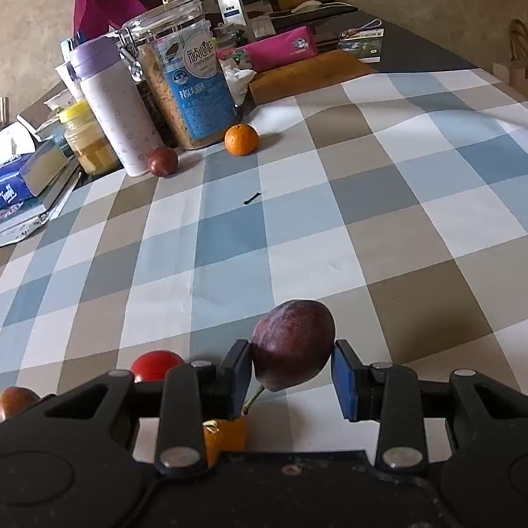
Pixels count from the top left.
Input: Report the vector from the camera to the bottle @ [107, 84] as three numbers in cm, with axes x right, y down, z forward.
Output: (-21.9, -20.2, 37.6)
